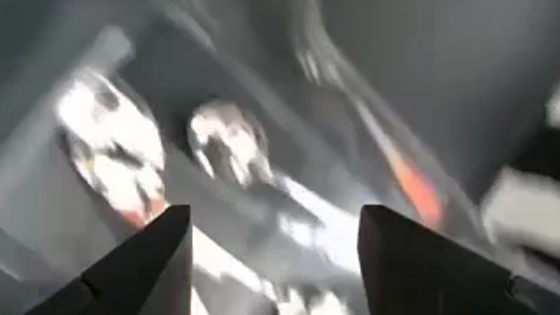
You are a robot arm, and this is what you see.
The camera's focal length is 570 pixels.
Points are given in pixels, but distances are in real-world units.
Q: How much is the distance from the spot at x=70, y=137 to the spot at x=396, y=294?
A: About 20.0 cm
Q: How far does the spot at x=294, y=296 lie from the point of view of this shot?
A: About 33.6 cm
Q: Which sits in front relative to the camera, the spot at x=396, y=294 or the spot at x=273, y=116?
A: The spot at x=396, y=294
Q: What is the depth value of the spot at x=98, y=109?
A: About 25.6 cm
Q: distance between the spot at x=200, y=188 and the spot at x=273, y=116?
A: About 5.4 cm
